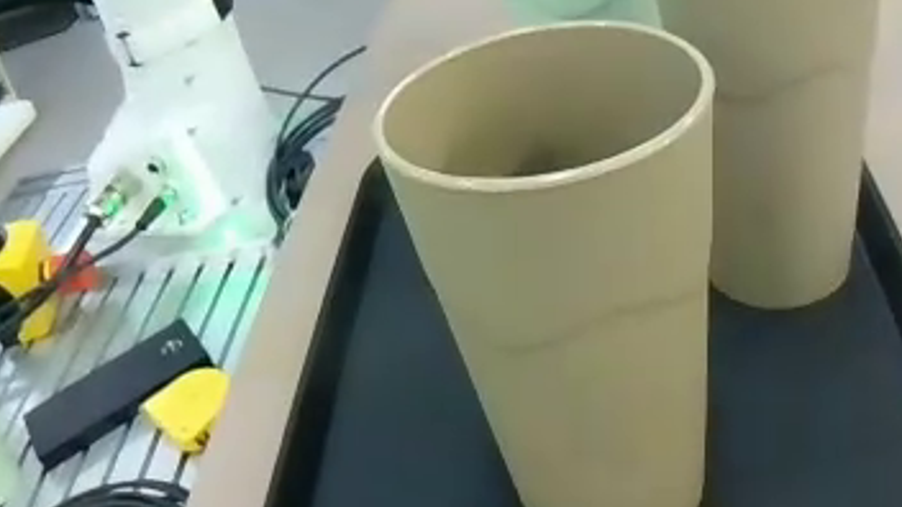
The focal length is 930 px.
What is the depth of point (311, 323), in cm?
42.2
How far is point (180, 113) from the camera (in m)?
0.721
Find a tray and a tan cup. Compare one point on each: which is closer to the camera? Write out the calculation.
Tray: at (846, 434), depth: about 32.8 cm
Tan cup: at (526, 113), depth: about 26.8 cm
Comparison: 26.8 < 32.8
Answer: tan cup
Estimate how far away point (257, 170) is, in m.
0.773
